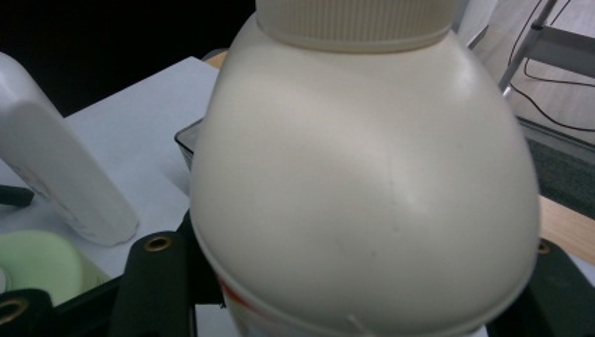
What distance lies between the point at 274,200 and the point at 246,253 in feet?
0.040

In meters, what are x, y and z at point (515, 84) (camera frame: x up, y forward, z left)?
(0.437, 1.594, -1.152)

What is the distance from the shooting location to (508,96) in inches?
60.64

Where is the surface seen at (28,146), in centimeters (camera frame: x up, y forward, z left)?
(1.6, 23.1, 20.5)

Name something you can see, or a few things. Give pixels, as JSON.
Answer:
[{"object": "cream pump bottle", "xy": [365, 181]}]

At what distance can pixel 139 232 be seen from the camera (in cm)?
35.2

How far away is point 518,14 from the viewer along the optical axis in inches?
84.93

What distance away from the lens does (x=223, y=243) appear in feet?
0.211

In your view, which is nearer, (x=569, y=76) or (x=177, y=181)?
(x=177, y=181)

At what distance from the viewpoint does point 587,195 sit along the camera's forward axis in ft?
3.790

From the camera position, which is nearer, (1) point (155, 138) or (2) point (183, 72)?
(1) point (155, 138)

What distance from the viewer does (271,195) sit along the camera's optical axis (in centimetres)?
6.0

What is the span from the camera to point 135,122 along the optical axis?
48.0 centimetres

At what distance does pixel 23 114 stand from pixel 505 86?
1736 mm

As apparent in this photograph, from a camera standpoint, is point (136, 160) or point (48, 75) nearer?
point (136, 160)

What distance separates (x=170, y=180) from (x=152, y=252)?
351mm

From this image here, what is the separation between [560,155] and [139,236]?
5.301ft

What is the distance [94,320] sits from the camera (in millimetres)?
75
